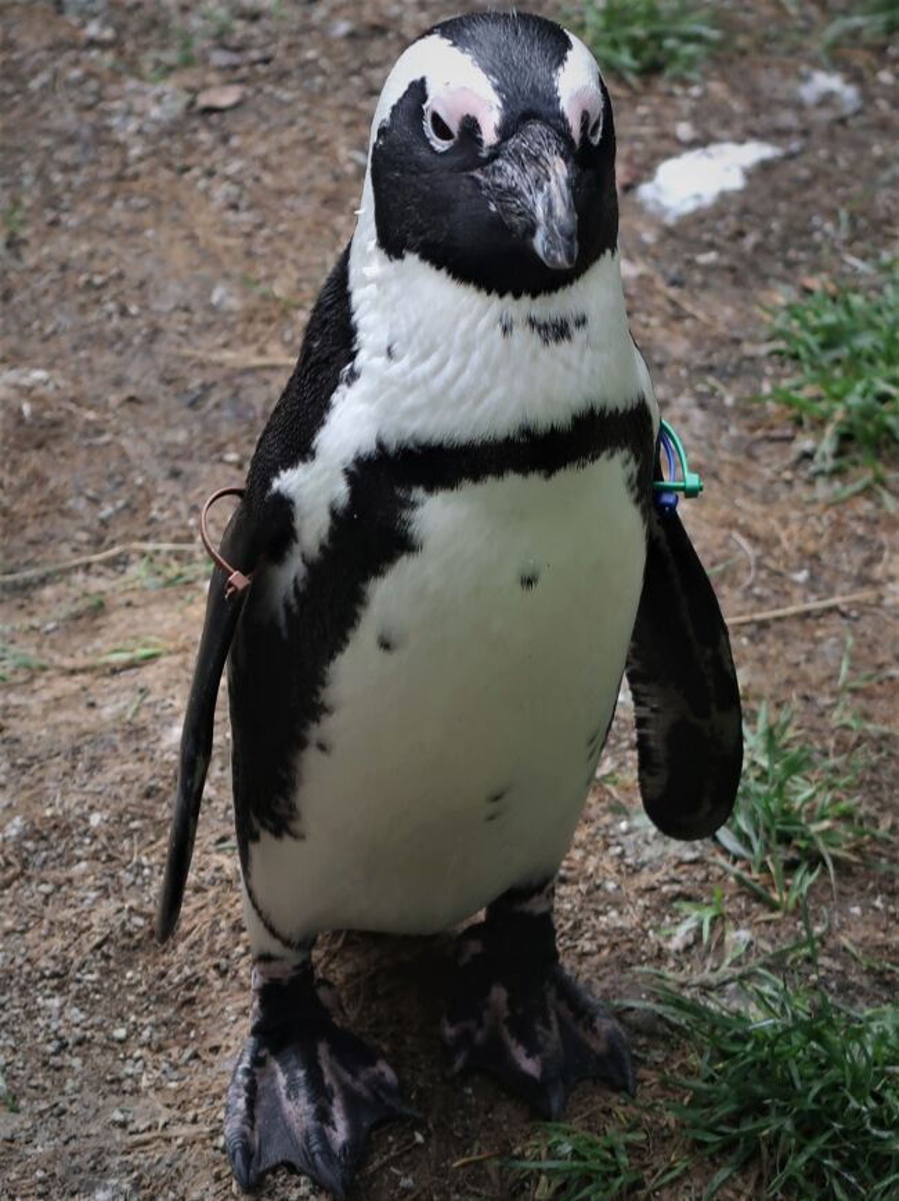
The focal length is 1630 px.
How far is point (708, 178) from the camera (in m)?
4.105
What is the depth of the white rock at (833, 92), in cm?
435.9
